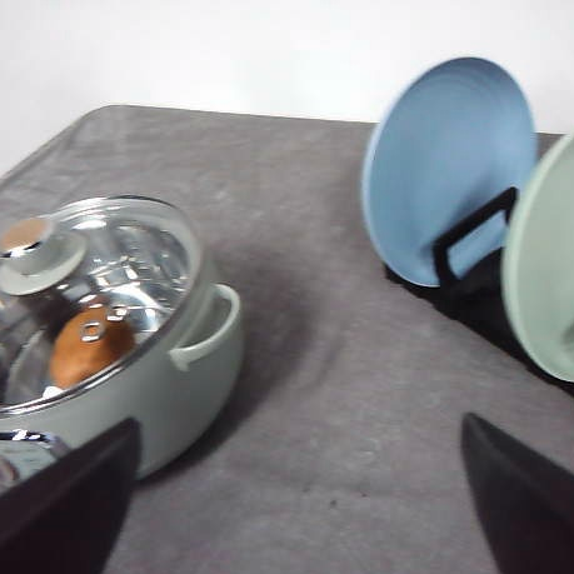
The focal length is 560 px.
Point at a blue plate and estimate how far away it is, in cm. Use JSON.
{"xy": [455, 140], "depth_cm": 52.7}
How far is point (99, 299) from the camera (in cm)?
56.9
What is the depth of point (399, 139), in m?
0.483
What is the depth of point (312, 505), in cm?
43.1
